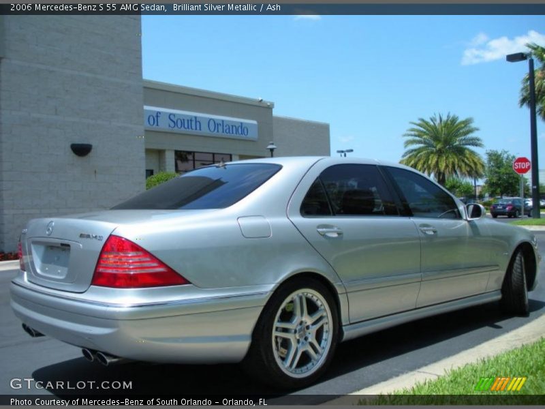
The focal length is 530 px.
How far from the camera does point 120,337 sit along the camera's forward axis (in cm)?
296

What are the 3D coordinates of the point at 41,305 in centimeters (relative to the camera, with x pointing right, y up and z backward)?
(-151, -66, -347)

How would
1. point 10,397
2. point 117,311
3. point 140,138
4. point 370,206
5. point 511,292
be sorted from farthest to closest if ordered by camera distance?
point 140,138 > point 511,292 > point 370,206 > point 10,397 > point 117,311

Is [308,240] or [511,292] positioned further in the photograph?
[511,292]

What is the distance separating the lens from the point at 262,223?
11.7ft

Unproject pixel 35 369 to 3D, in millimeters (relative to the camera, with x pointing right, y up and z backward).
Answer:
(-1905, -1320, -4254)

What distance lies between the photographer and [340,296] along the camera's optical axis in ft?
12.6

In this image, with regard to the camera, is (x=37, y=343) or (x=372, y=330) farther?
(x=37, y=343)

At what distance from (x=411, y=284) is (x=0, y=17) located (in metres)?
15.1

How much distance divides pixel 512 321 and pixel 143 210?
13.3 ft

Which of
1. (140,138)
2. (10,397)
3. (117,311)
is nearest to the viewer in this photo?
(117,311)

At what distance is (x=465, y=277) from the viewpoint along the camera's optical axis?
496 centimetres

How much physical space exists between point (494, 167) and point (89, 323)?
61686 mm

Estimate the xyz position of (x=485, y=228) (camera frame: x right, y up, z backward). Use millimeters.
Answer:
(2129, -242, -5301)

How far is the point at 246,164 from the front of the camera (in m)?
4.39

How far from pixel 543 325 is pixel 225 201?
3.59 metres

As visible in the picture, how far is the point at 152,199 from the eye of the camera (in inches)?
165

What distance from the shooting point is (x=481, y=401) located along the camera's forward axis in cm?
315

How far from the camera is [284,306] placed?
11.6 ft

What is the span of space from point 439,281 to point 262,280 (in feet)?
6.51

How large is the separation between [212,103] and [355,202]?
24304mm

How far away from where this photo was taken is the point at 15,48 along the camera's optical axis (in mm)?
15492

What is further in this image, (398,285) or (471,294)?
(471,294)
